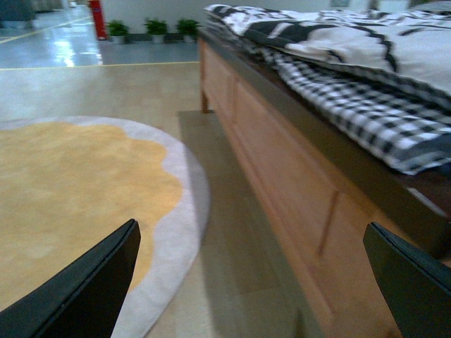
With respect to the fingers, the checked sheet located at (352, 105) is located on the right.
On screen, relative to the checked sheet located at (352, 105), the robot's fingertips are lower.
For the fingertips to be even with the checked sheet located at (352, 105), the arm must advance 21.7 cm.
